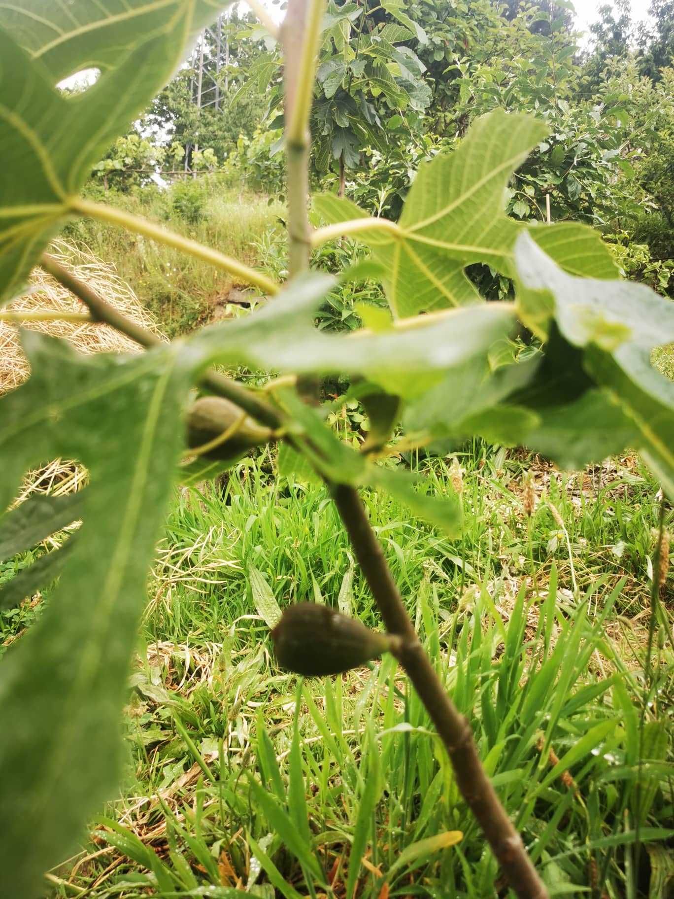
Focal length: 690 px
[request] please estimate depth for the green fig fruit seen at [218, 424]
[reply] 26.6 centimeters
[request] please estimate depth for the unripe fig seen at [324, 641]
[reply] 29.0 centimeters
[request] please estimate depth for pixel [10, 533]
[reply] 31.1 centimeters
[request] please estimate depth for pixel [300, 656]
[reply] 29.2 centimeters
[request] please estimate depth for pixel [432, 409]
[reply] 23.7 centimeters
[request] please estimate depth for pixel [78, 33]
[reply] 29.9 centimeters
